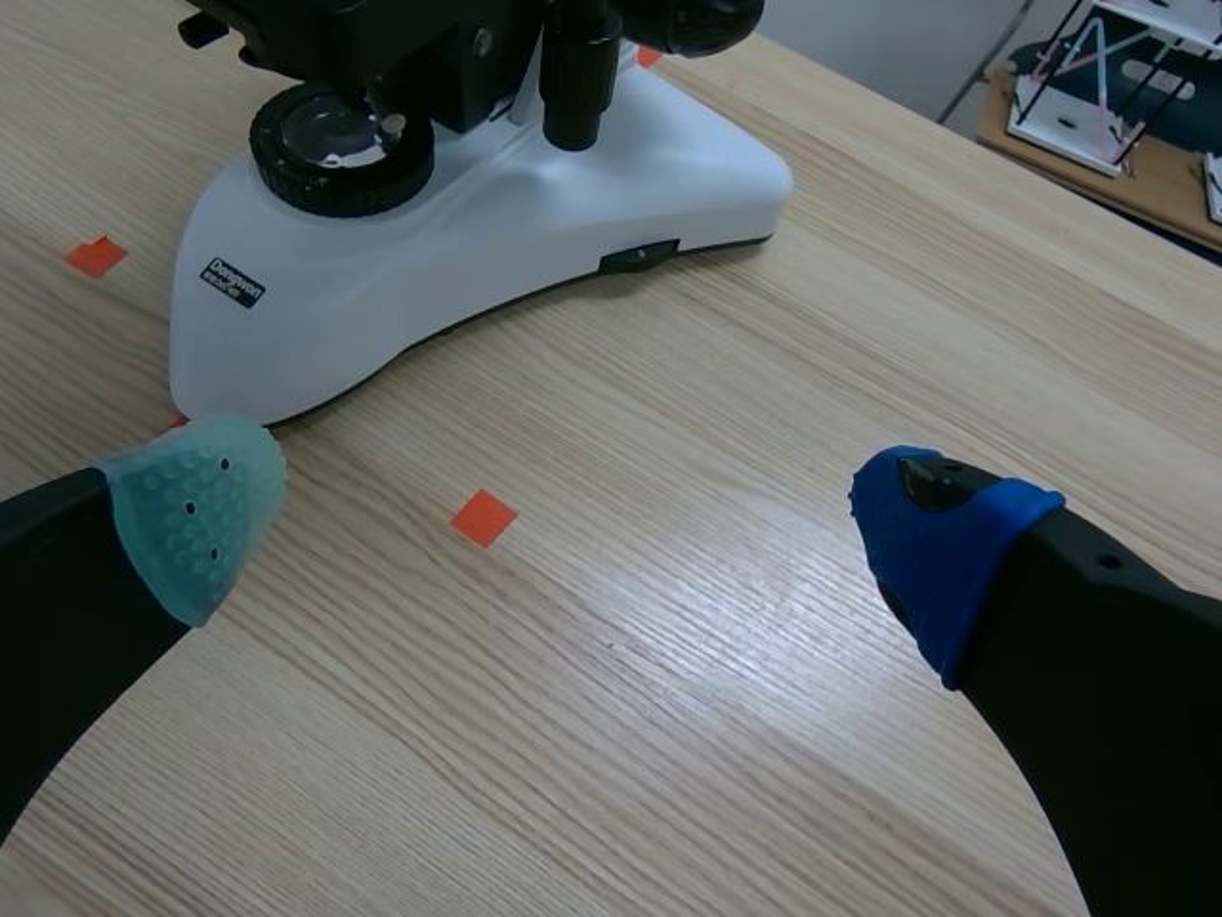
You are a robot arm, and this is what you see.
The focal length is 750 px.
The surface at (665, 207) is 42 millimeters above the table.
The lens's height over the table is 277 millimeters.
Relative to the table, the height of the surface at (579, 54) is 120 millimeters.
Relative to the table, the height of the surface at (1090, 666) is 210 millimeters.
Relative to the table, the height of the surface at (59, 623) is 189 millimeters.
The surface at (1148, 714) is 215 millimeters above the table.
